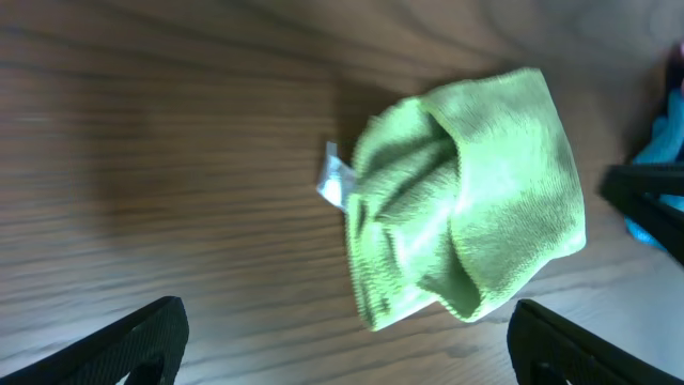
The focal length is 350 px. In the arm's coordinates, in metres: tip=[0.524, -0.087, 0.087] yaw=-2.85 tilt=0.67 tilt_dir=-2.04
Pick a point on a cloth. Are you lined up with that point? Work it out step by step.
Cloth: pixel (466, 203)
Going straight down, the gripper lands at: (255, 260)
Error right in the picture ≈ 0.109 m
Error up in the picture ≈ 0.030 m
Picture right, in the arm's axes = (cos(yaw), sin(yaw)) = (cos(-2.85), sin(-2.85)) = (-0.958, -0.287)
Picture up, in the arm's axes = (-sin(yaw), cos(yaw)) = (0.287, -0.958)
Move = error right × picture right + error up × picture up = 0.109 × (-0.958, -0.287) + 0.030 × (0.287, -0.958) = (-0.096, -0.060) m
Goal = tip + move = (0.524, -0.087) + (-0.096, -0.060) = (0.428, -0.147) m
Length of the move = √((-0.096)² + (-0.060)²) = 0.113 m
Lined up (within 0.02 m)? 0.113 ≥ 0.02, so no
